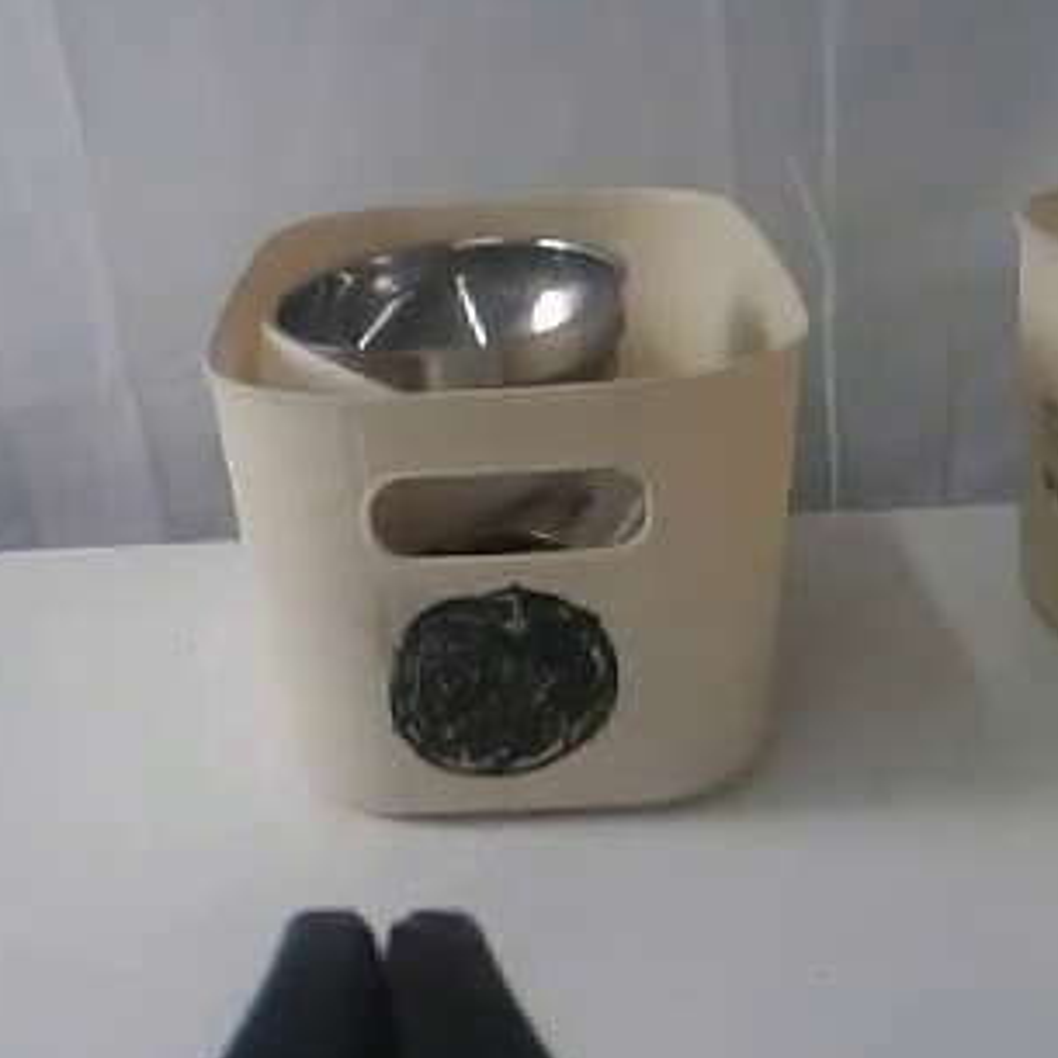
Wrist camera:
1. Find the true width of the circle bin at pixel [539, 681]. [cm] No need to be exact.
16 cm
